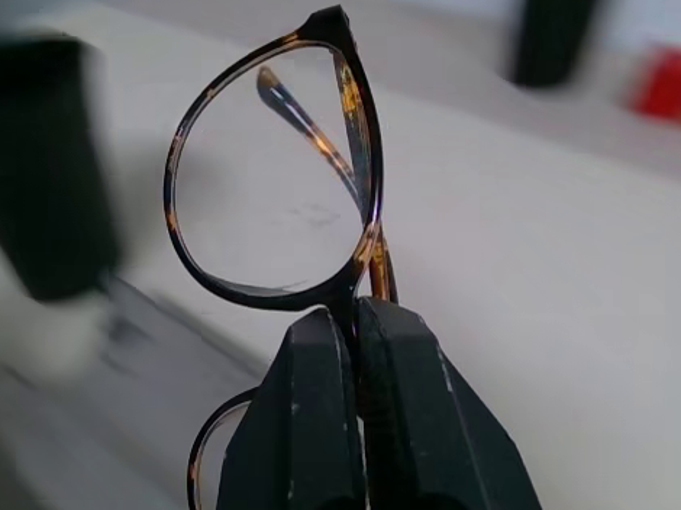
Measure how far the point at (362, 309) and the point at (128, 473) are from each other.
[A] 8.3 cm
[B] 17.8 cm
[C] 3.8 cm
[B] 17.8 cm
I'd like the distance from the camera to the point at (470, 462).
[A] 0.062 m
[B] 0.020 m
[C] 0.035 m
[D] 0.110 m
[A] 0.062 m
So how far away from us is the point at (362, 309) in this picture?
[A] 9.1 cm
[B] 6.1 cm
[A] 9.1 cm
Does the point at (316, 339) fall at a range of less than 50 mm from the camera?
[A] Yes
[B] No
[B] No
